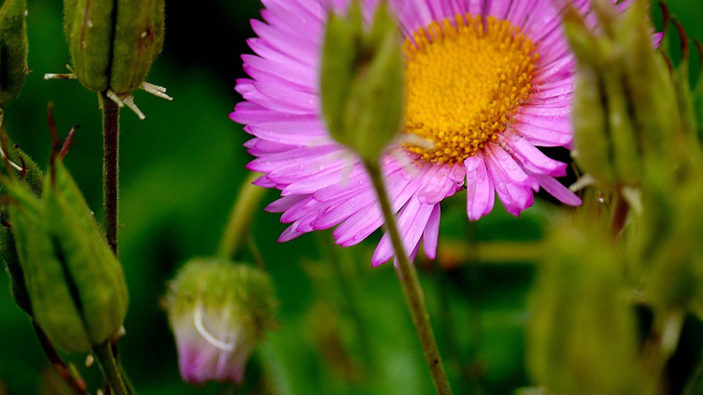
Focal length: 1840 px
Operator: Please report the distance between the lens and the yellow pollen disc at pixel x=465, y=84.
a. 0.090 m
b. 0.172 m
Robot: b.
Operator: How far away from the viewer does the surface at x=76, y=246 sit?
a. 0.326 m
b. 0.214 m
c. 0.141 m
Robot: c.
Operator: How distant is the surface at x=66, y=294 from the aster flower at pixel x=450, y=71?
a. 0.046 m
b. 0.085 m
Robot: a.
Operator: Tell me which of the surface at x=66, y=294 and the aster flower at pixel x=450, y=71 is more distant from the lens.
a. the aster flower at pixel x=450, y=71
b. the surface at x=66, y=294
Robot: a.
Operator: Estimate depth: the surface at x=516, y=78.
a. 0.057 m
b. 0.082 m
c. 0.119 m
d. 0.173 m
Robot: d.
